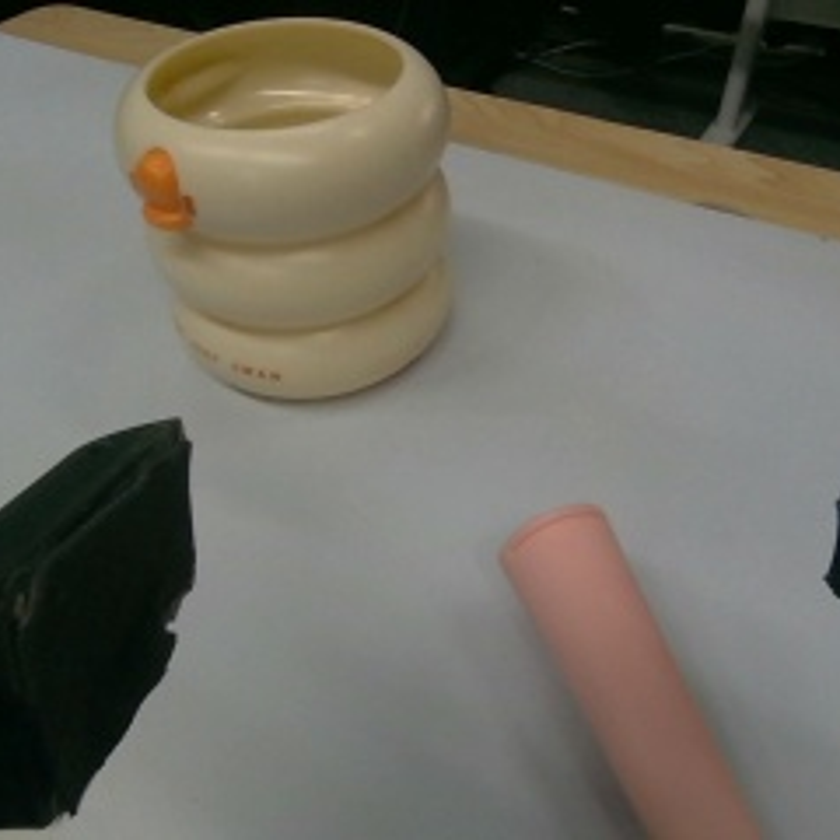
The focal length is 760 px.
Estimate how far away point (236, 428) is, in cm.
26.3
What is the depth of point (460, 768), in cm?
18.6
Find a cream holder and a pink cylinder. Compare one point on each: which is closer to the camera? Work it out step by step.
Cream holder: pixel (285, 197), depth ≈ 20.6 cm
Pink cylinder: pixel (624, 677), depth ≈ 16.9 cm
Depths: 16.9 < 20.6
Answer: pink cylinder
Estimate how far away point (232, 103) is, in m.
0.255
